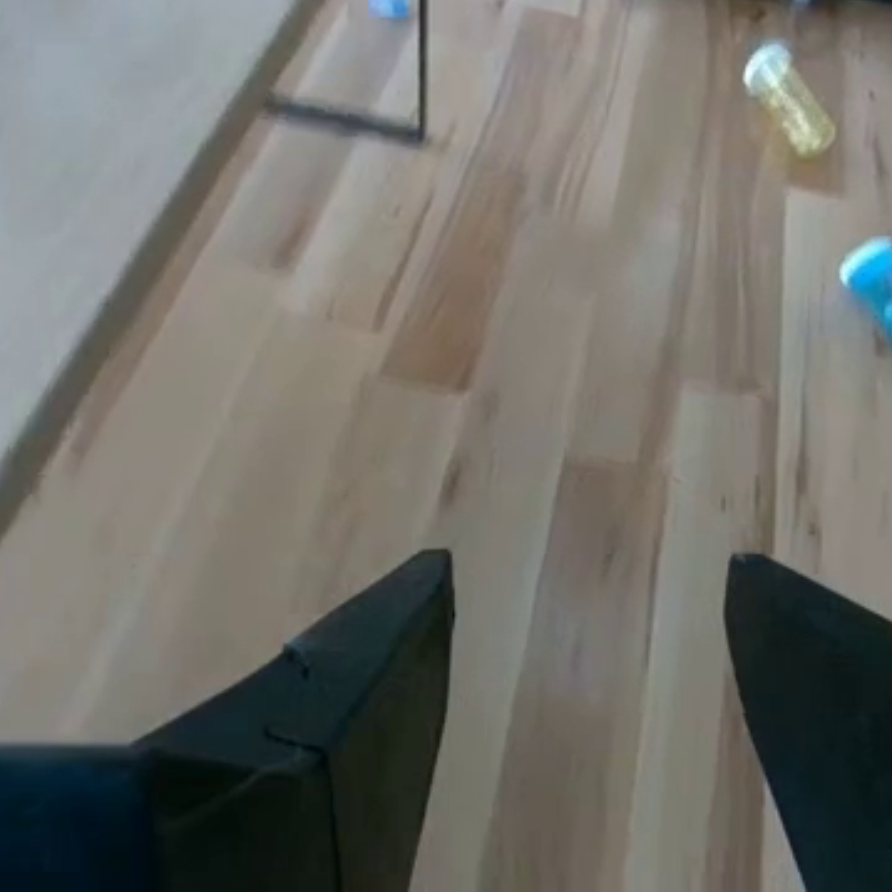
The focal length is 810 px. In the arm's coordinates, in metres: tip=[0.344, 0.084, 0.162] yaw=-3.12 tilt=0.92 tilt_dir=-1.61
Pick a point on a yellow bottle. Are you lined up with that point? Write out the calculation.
Yellow bottle: pixel (771, 80)
Where the gripper would land if it went straight down: (517, 809)
Offset right in the picture ≈ 0.135 m
Offset up in the picture ≈ 0.373 m
Picture right, in the arm's axes = (cos(yaw), sin(yaw)) = (cos(-3.12), sin(-3.12)) = (-1.000, -0.022)
Picture up, in the arm's axes = (-sin(yaw), cos(yaw)) = (0.022, -1.000)
Move = offset right · picture right + offset up · picture up = 0.135 · (-1.000, -0.022) + 0.373 · (0.022, -1.000) = (-0.127, -0.376) m
New position = tip + move = (0.344, 0.084) + (-0.127, -0.376) = (0.217, -0.292) m
Distance to move = √((-0.127)² + (-0.376)²) = 0.397 m
Lined up (within 0.02 m)? 0.397 ≥ 0.02, so no
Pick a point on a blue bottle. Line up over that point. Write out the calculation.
Blue bottle: pixel (878, 274)
Where the gripper would land if it went straight down: (517, 809)
Offset right in the picture ≈ 0.164 m
Offset up in the picture ≈ 0.230 m
Picture right, in the arm's axes = (cos(yaw), sin(yaw)) = (cos(-3.12), sin(-3.12)) = (-1.000, -0.022)
Picture up, in the arm's axes = (-sin(yaw), cos(yaw)) = (0.022, -1.000)
Move = offset right · picture right + offset up · picture up = 0.164 · (-1.000, -0.022) + 0.230 · (0.022, -1.000) = (-0.159, -0.234) m
New position = tip + move = (0.344, 0.084) + (-0.159, -0.234) = (0.185, -0.150) m
Distance to move = √((-0.159)² + (-0.234)²) = 0.283 m
Lined up before the move (within 0.02 m)? 0.283 ≥ 0.02, so no
